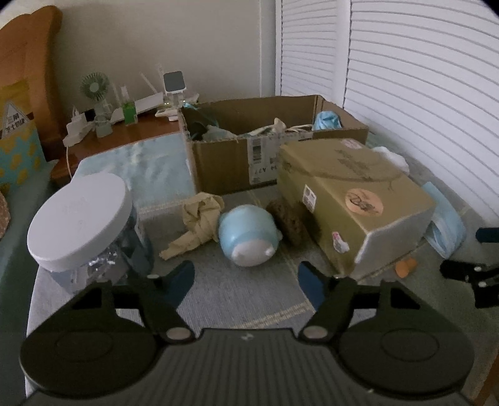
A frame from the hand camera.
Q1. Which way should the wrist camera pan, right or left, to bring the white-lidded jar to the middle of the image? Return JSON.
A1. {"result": "left"}

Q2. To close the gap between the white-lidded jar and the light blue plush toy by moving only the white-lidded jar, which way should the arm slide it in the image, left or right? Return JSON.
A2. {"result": "right"}

